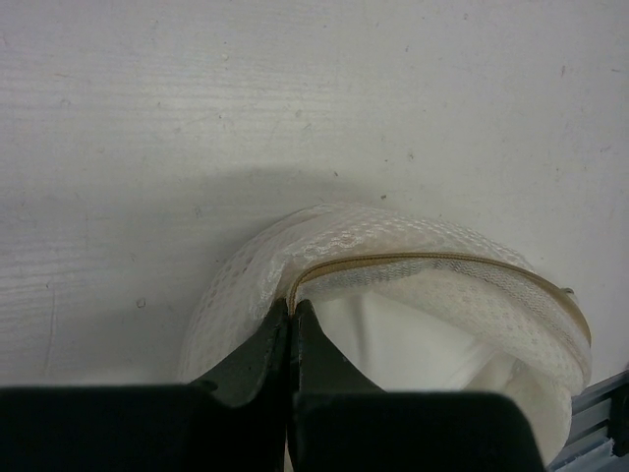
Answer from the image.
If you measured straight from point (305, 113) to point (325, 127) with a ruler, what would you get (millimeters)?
13 millimeters

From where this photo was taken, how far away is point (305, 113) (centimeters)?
18.7 centimeters

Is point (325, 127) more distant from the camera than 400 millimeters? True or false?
false

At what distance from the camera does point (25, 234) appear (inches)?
5.7 inches

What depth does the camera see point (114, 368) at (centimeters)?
16.8 centimeters

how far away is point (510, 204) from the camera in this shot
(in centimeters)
26.2 centimeters

